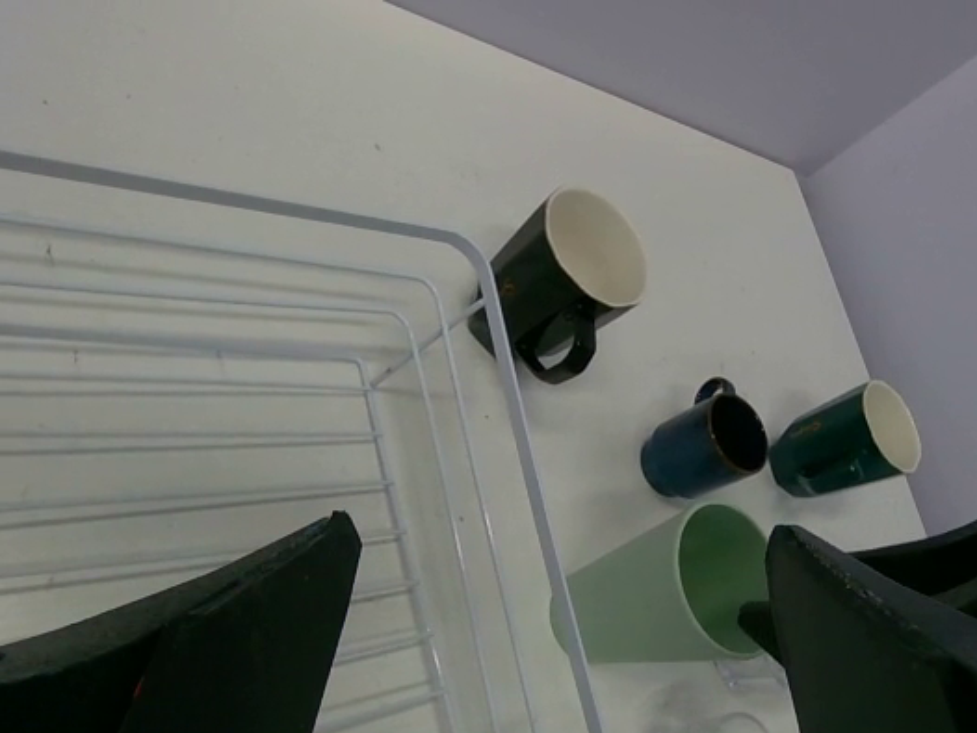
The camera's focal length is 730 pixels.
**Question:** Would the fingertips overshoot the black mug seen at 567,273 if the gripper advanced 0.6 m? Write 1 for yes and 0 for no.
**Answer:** 1

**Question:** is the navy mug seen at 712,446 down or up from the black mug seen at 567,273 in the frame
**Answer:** Down

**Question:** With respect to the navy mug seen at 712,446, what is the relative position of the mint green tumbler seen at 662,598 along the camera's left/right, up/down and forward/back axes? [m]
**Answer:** 0.048 m to the left, 0.079 m down and 0.129 m back

